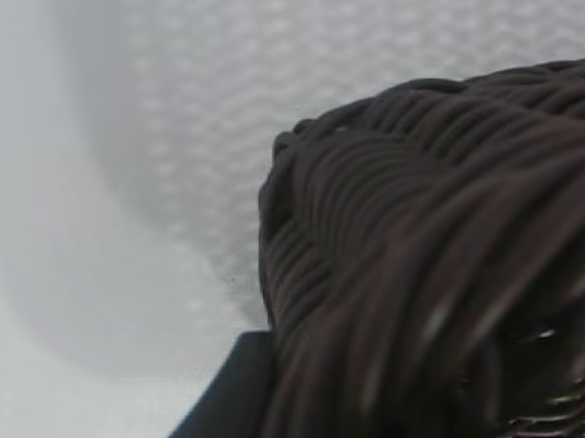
[request] Give me the range from the camera to pixel (294, 26). In cm, please. No need to be exact. Tell me briefly.
[reply] The estimated depth of pixel (294, 26) from the camera is 25 centimetres.
[request] Can you measure pixel (142, 107) to pixel (294, 26), in cm? No need to be exact. Tell me briefly.
[reply] As the crow flies, pixel (142, 107) to pixel (294, 26) is 5 centimetres.
[request] Could you check if pixel (174, 0) is closer to the camera than 58 centimetres?
[reply] yep
